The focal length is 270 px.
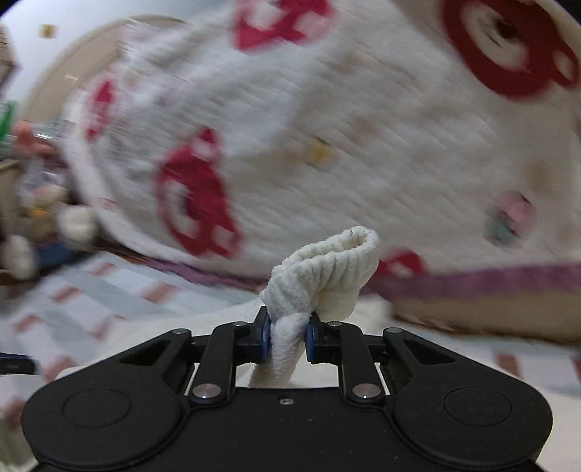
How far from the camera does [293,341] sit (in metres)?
0.117

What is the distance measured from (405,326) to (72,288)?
756mm

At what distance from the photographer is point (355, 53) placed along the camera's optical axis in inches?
11.28

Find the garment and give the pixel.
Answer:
(327, 276)

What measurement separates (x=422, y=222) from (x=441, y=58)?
23.3cm

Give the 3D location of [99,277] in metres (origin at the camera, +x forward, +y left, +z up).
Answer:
(0.580, 0.477, -0.068)

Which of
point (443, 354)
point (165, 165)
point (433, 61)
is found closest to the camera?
point (443, 354)

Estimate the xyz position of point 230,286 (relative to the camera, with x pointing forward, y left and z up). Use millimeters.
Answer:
(531, 106, -70)

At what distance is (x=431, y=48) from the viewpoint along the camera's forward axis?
240mm

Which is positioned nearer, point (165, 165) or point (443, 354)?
point (443, 354)

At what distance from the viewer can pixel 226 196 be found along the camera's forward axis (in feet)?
1.504

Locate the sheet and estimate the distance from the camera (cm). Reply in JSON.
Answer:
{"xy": [91, 291], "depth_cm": 52.6}

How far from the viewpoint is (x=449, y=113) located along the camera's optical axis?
0.869 ft

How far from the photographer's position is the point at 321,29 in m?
0.295

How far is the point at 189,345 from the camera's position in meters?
0.086

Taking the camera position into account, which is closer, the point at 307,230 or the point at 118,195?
the point at 307,230

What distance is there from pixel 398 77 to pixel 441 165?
128 millimetres

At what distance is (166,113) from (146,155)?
0.372ft

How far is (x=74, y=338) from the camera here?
38.0 centimetres
